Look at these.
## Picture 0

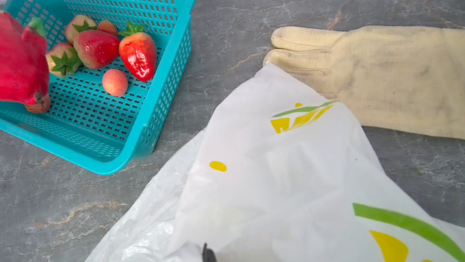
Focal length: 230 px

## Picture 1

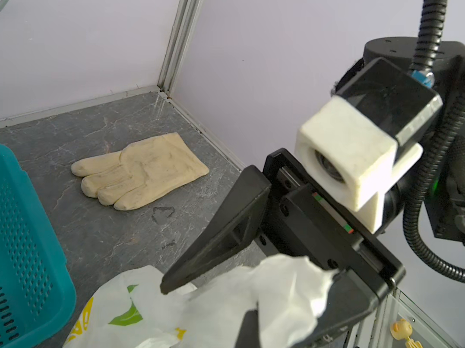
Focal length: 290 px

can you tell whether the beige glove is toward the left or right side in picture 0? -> right
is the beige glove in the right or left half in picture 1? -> left
